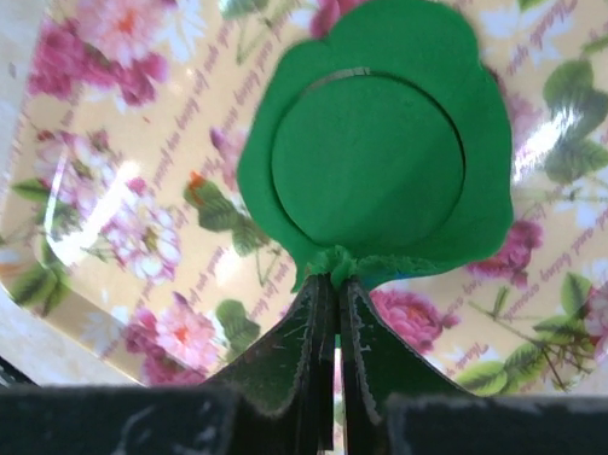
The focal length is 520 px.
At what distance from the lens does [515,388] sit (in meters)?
0.190

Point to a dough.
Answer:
[388,28]

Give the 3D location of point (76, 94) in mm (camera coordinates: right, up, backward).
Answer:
(-83, 49, -198)

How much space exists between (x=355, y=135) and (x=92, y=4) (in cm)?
10.1

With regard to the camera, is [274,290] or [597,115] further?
[274,290]

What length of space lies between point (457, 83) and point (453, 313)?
0.271 ft

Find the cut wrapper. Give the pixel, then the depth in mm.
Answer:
(366,161), 164 mm

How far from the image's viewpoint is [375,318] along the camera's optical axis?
0.106 m

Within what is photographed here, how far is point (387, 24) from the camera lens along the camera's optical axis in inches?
5.91

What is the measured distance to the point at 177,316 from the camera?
0.228m

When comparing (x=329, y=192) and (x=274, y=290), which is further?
(x=274, y=290)

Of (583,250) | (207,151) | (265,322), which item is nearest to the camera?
(583,250)

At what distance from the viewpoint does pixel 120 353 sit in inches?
9.29

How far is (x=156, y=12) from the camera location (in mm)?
176

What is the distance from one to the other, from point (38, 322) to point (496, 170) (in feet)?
0.736

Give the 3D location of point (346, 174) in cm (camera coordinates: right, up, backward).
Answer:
(1.4, 1.7, -16.8)

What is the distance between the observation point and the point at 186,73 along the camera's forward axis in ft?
0.592

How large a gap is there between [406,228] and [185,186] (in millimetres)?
85

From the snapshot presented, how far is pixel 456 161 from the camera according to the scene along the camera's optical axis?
0.517ft
